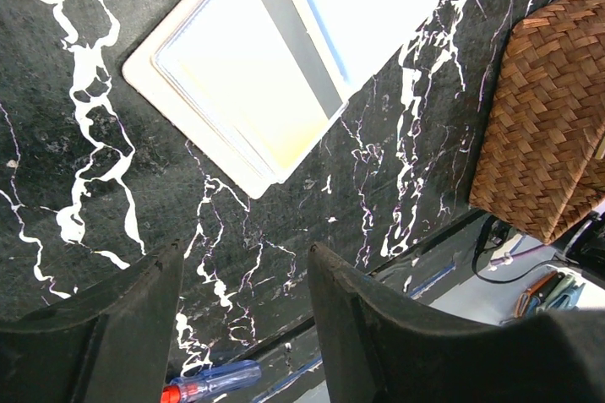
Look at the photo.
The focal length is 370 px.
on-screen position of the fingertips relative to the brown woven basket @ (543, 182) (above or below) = below
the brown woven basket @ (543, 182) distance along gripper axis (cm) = 12.2
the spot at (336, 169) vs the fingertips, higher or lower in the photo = higher
